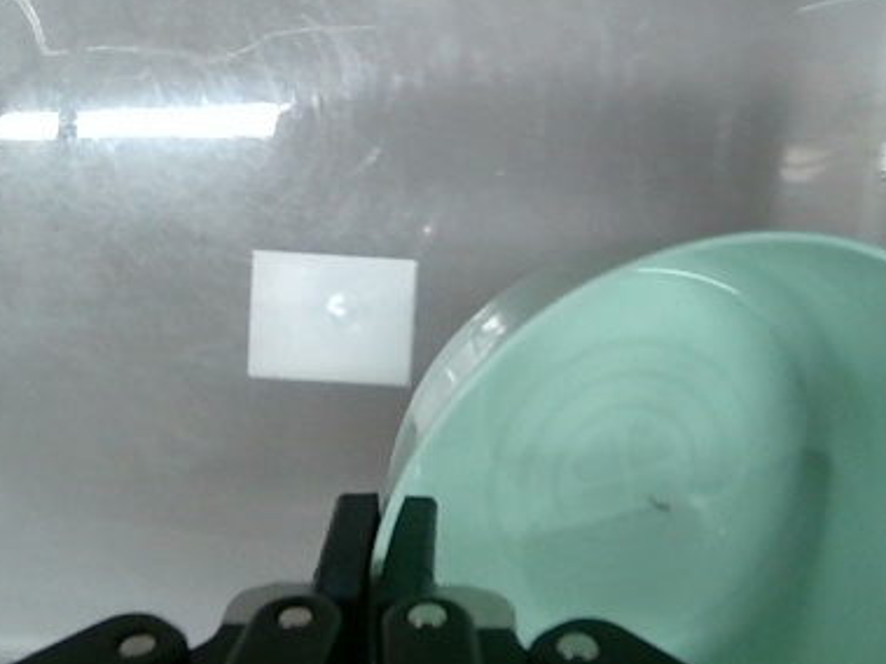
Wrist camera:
1. How far away from the viewer does the white label @ column 333, row 316 sit, in inches? A rough figure will do. Digits only.
10
2. depth of the bowl @ column 758, row 489
Use inches. A rough figure will do. Digits only.
8
3. Check whether the white label @ column 333, row 316 measures more than 0.9 inches from side to side.
Yes.
